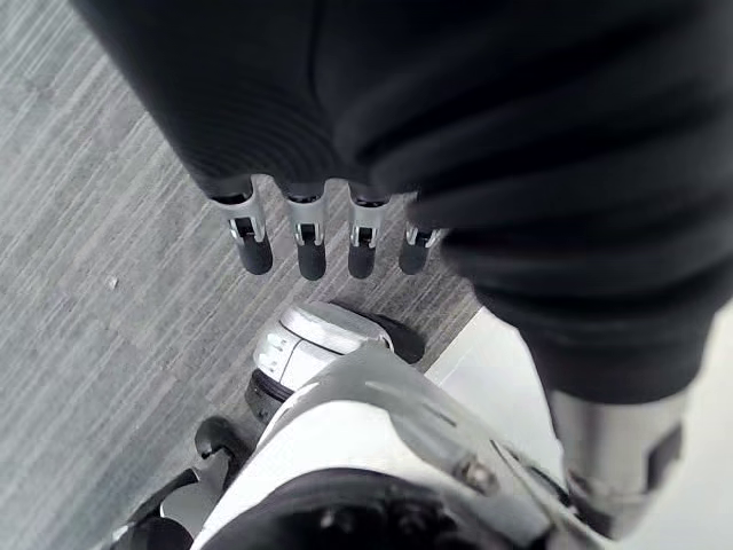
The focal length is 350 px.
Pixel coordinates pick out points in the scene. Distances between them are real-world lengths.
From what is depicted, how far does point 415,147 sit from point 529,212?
0.024 m

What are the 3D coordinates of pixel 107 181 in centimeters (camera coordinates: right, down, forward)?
(-41.0, -15.8, 52.3)

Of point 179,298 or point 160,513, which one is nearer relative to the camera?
point 160,513

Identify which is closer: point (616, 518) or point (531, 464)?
point (616, 518)

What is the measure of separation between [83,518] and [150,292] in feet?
1.418

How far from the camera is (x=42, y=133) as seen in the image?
0.511m

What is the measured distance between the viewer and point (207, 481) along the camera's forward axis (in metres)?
0.473

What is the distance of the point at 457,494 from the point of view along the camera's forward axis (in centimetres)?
7.4

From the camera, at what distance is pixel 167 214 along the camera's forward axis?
0.531 meters

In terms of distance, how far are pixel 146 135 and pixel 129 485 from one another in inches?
22.00

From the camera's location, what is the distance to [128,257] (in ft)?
1.750

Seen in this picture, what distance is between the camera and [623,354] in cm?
6.7

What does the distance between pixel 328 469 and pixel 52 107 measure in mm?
707

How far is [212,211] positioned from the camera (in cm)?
53.3

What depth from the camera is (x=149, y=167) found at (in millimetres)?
524

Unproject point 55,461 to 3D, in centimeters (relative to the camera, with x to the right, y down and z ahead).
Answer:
(-53.2, 28.8, 56.5)

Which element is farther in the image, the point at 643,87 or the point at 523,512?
the point at 523,512

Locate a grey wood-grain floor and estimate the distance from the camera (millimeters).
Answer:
[80, 241], 528 millimeters
